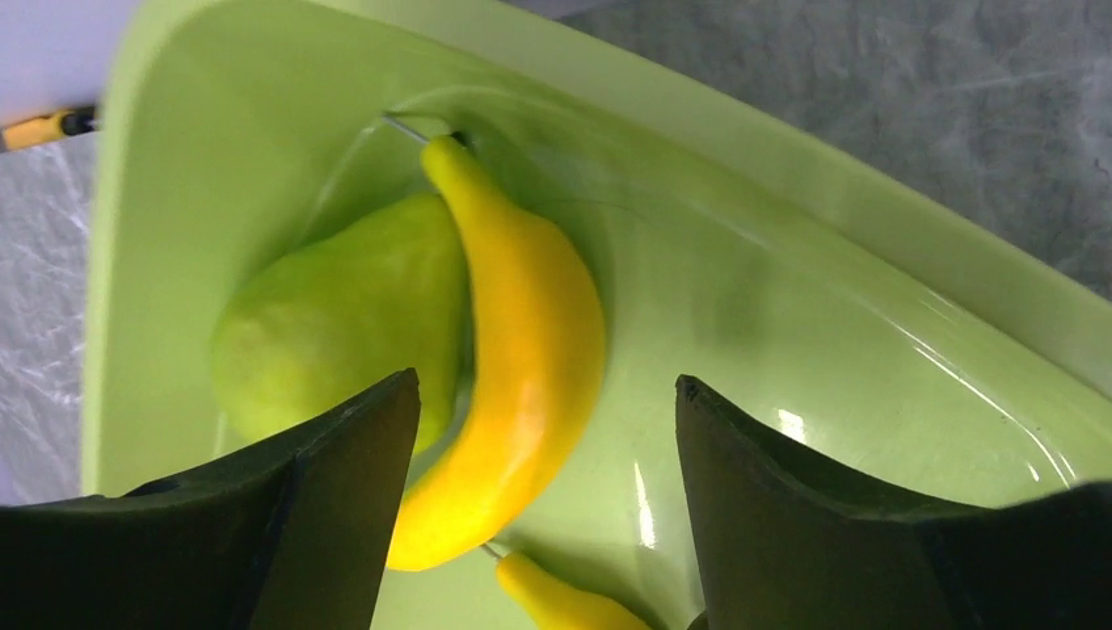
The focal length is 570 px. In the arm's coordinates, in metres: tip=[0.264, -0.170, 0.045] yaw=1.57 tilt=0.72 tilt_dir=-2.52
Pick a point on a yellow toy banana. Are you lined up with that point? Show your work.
Yellow toy banana: pixel (534, 295)
Going straight down, the gripper lands at: (550, 379)
Offset right in the image ≈ -0.007 m
Offset up in the image ≈ 0.021 m
Image right, in the arm's axes = (cos(yaw), sin(yaw)) = (cos(1.57), sin(1.57)) = (0.001, 1.000)
Image up, in the arm's axes = (-sin(yaw), cos(yaw)) = (-1.000, 0.001)
Move = offset right × image right + offset up × image up = -0.007 × (0.001, 1.000) + 0.021 × (-1.000, 0.001) = (-0.021, -0.007) m
New position = tip + move = (0.264, -0.170) + (-0.021, -0.007) = (0.243, -0.177) m
Length of the move = √((-0.021)² + (-0.007)²) = 0.022 m
Lined up (within 0.02 m)? 0.022 ≥ 0.02, so no
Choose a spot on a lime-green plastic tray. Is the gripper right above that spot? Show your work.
Lime-green plastic tray: pixel (804, 288)
Going straight down, the gripper lands at: (550, 379)
Offset right in the image ≈ 0.057 m
Offset up in the image ≈ 0.025 m
Image right, in the arm's axes = (cos(yaw), sin(yaw)) = (cos(1.57), sin(1.57)) = (0.001, 1.000)
Image up, in the arm's axes = (-sin(yaw), cos(yaw)) = (-1.000, 0.001)
Move = offset right × image right + offset up × image up = 0.057 × (0.001, 1.000) + 0.025 × (-1.000, 0.001) = (-0.025, 0.057) m
New position = tip + move = (0.264, -0.170) + (-0.025, 0.057) = (0.239, -0.113) m
Length of the move = √((-0.025)² + 0.057²) = 0.062 m
Lined up (within 0.02 m)? 0.062 ≥ 0.02, so no
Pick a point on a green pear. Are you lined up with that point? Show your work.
Green pear: pixel (345, 315)
Going straight down, the gripper lands at: (550, 379)
Offset right in the image ≈ -0.051 m
Offset up in the image ≈ 0.016 m
Image right, in the arm's axes = (cos(yaw), sin(yaw)) = (cos(1.57), sin(1.57)) = (0.001, 1.000)
Image up, in the arm's axes = (-sin(yaw), cos(yaw)) = (-1.000, 0.001)
Move = offset right × image right + offset up × image up = -0.051 × (0.001, 1.000) + 0.016 × (-1.000, 0.001) = (-0.016, -0.051) m
New position = tip + move = (0.264, -0.170) + (-0.016, -0.051) = (0.248, -0.221) m
Length of the move = √((-0.016)² + (-0.051)²) = 0.053 m
Lined up (within 0.02 m)? 0.053 ≥ 0.02, so no
